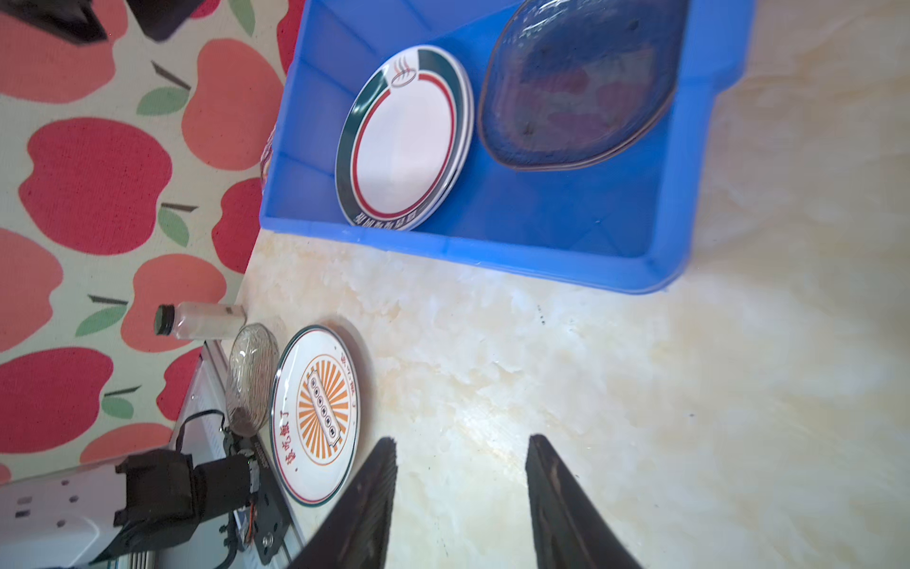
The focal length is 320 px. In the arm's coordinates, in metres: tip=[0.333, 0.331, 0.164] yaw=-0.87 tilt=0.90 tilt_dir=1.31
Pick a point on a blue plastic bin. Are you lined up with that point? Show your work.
Blue plastic bin: at (595, 226)
Going straight down, the gripper lands at: (587, 397)
Error right in the image ≈ 0.017 m
Error up in the image ≈ 0.106 m
Image right, in the arm's axes = (cos(yaw), sin(yaw)) = (cos(-0.87), sin(-0.87)) = (0.645, -0.764)
Image up, in the arm's axes = (-sin(yaw), cos(yaw)) = (0.764, 0.645)
Move = error right · image right + error up · image up = 0.017 · (0.645, -0.764) + 0.106 · (0.764, 0.645) = (0.092, 0.055) m
Goal = tip + move = (0.333, 0.331) + (0.092, 0.055) = (0.425, 0.386) m
Distance to move = √(0.092² + 0.055²) = 0.107 m
Lined up (within 0.02 m)? 0.107 ≥ 0.02, so no
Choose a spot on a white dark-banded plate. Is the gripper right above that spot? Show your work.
White dark-banded plate: at (409, 125)
Going straight down, the gripper lands at: (587, 397)
Error right in the image ≈ -0.149 m
Error up in the image ≈ 0.242 m
Image right, in the arm's axes = (cos(yaw), sin(yaw)) = (cos(-0.87), sin(-0.87)) = (0.645, -0.764)
Image up, in the arm's axes = (-sin(yaw), cos(yaw)) = (0.764, 0.645)
Move = error right · image right + error up · image up = -0.149 · (0.645, -0.764) + 0.242 · (0.764, 0.645) = (0.089, 0.270) m
Goal = tip + move = (0.333, 0.331) + (0.089, 0.270) = (0.422, 0.601) m
Distance to move = √(0.089² + 0.270²) = 0.284 m
Lined up (within 0.02 m)? 0.284 ≥ 0.02, so no
